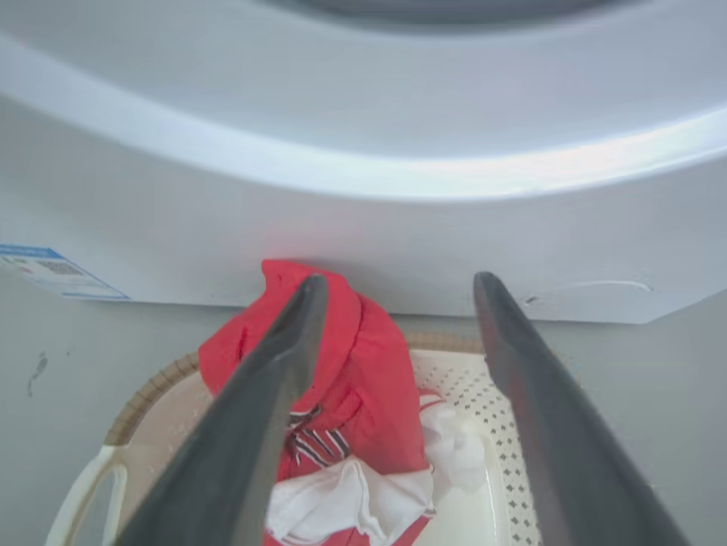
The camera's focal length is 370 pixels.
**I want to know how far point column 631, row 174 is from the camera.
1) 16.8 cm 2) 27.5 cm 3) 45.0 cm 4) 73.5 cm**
1

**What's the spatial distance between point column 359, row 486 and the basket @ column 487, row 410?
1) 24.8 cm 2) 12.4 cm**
2

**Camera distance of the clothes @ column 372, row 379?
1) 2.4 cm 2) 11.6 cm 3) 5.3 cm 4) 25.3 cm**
4

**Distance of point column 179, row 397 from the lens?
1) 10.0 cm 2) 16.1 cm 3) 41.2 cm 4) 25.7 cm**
4

